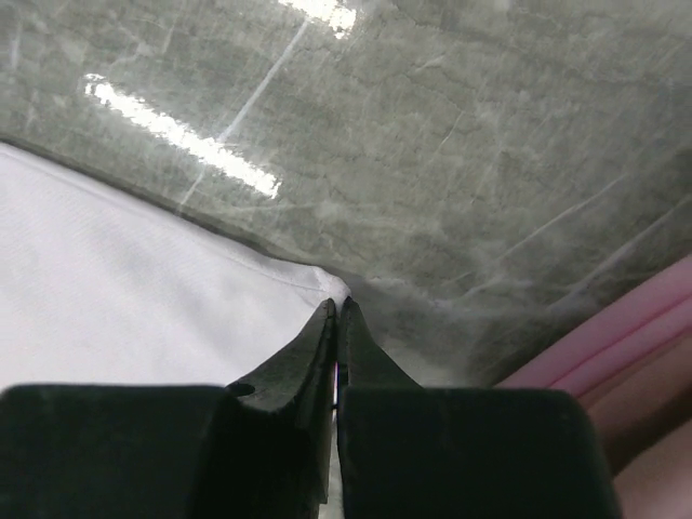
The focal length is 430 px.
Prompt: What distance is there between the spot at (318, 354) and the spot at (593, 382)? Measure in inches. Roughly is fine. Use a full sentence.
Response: Measured in 3D, the distance from the spot at (318, 354) to the spot at (593, 382) is 4 inches.

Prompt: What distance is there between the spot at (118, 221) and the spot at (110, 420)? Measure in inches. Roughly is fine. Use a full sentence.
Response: Measured in 3D, the distance from the spot at (118, 221) to the spot at (110, 420) is 6 inches.

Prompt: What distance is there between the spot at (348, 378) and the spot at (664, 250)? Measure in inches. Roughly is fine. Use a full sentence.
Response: Measured in 3D, the distance from the spot at (348, 378) to the spot at (664, 250) is 4 inches.

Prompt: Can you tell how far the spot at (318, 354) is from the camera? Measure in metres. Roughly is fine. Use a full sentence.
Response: The spot at (318, 354) is at a depth of 0.10 metres.

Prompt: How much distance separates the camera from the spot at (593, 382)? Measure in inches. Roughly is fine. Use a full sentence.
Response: In this image, the depth of the spot at (593, 382) is roughly 5 inches.

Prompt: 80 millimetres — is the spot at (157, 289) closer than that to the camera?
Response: No.

